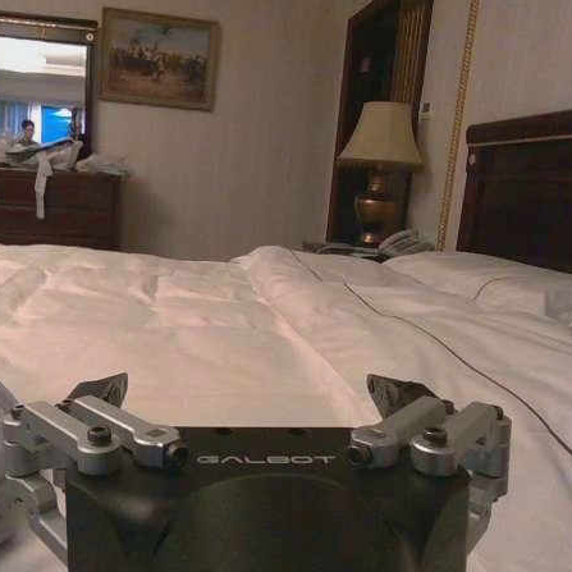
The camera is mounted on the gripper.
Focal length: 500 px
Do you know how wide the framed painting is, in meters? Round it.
approx. 0.8 m
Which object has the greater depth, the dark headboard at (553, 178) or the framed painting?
the framed painting
